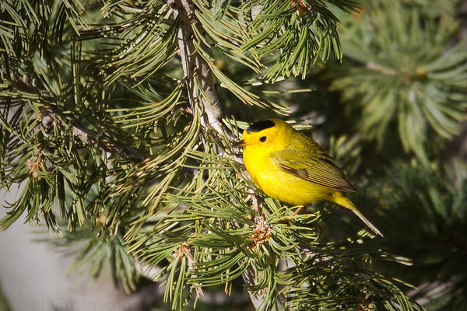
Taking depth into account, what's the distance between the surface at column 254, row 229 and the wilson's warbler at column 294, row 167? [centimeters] 8.9 cm
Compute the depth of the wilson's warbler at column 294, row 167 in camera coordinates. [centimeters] 37.6 cm
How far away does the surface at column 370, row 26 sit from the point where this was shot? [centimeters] 49.5 cm
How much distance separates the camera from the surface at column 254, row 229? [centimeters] 29.5 cm
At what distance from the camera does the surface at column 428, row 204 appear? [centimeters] 42.0 cm
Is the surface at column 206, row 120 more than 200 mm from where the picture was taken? yes
